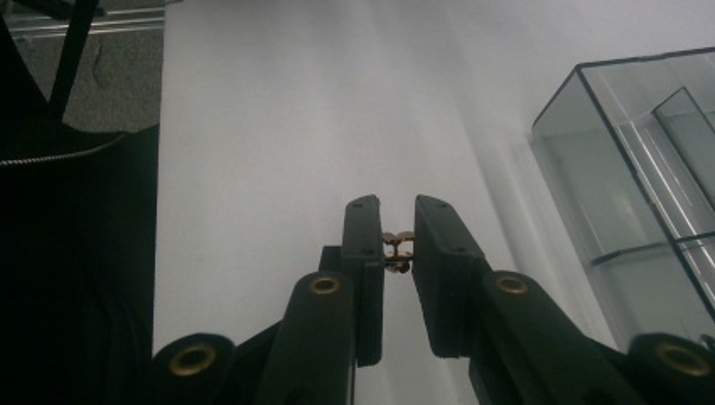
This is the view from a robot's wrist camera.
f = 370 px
Question: Tell me the distance from the viewpoint to the surface at <680, 279>.
Answer: Approx. 98 mm

Question: Give me the depth of the surface at <631, 86>.
Answer: Approx. 138 mm

Question: The surface at <363, 265> and the surface at <429, 260>: distance?
Answer: Approx. 17 mm

Question: what depth is the surface at <363, 265> at
Answer: Approx. 74 mm

Question: What's the length of the vector from the surface at <680, 279> to the surface at <102, 291>?
Answer: Approx. 228 mm

Question: Please report the distance between the lens and the surface at <429, 260>.
Answer: Approx. 83 mm

